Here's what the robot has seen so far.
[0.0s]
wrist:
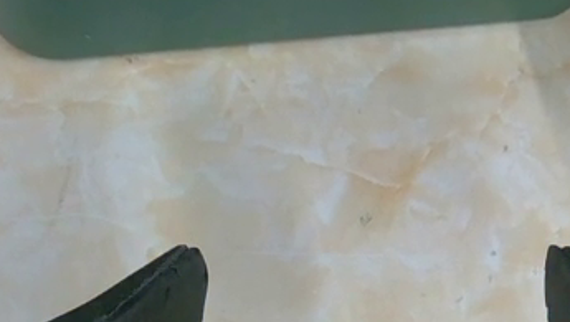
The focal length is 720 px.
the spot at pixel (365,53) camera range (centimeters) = 33.6
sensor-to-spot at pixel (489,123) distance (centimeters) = 34.6
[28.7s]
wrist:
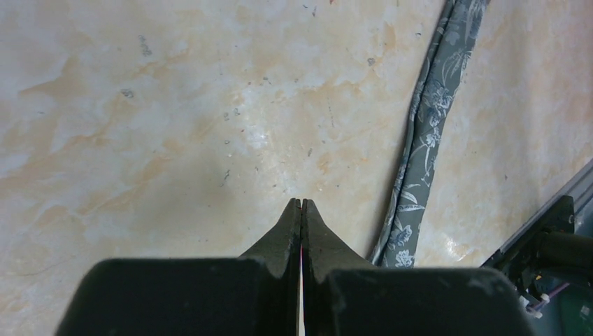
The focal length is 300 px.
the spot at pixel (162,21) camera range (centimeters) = 15.7
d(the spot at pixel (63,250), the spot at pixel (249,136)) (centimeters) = 11.3
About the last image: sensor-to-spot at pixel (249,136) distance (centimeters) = 18.9
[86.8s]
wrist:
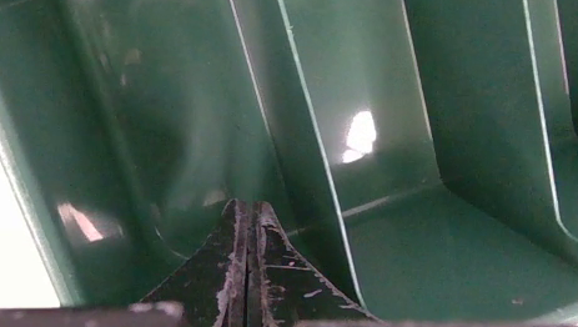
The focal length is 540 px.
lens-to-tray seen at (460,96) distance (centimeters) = 18.5
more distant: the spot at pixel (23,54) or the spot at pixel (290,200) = spot at pixel (290,200)
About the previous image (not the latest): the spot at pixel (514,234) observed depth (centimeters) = 38.6
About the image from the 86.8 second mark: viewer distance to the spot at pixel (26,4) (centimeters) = 13.8
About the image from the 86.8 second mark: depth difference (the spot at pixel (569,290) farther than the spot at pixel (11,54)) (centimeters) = 3.9
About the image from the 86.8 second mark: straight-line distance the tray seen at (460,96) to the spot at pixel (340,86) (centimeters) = 4.1
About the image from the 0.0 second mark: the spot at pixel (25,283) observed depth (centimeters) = 26.6
